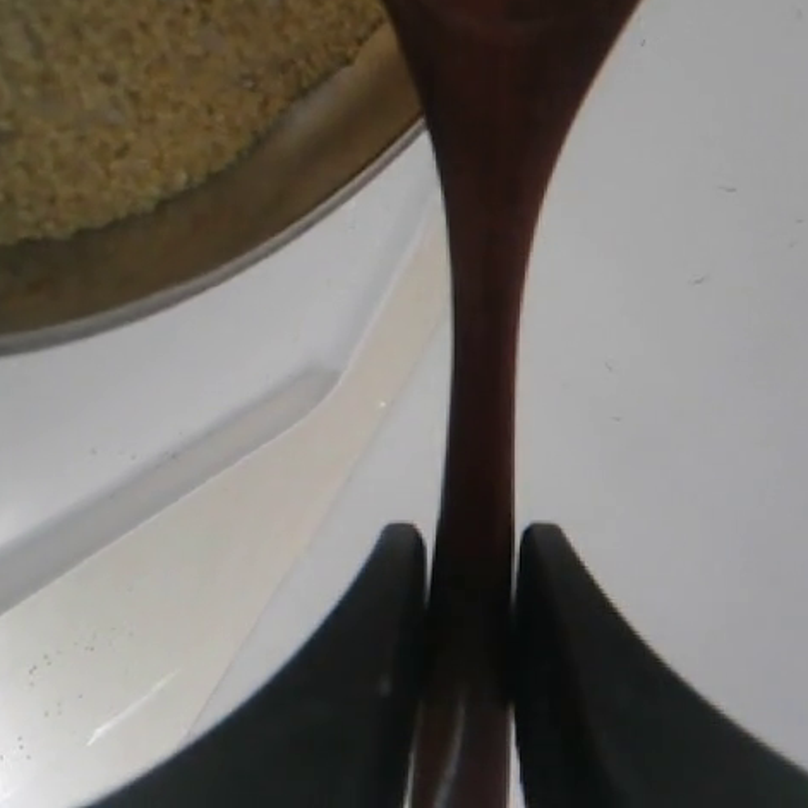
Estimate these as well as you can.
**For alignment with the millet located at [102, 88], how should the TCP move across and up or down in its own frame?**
Left: 4.4 centimetres, then up: 6.7 centimetres.

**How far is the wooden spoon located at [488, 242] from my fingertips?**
About 4.8 centimetres.

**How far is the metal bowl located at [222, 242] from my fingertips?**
About 6.0 centimetres.

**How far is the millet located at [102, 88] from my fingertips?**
About 8.0 centimetres.

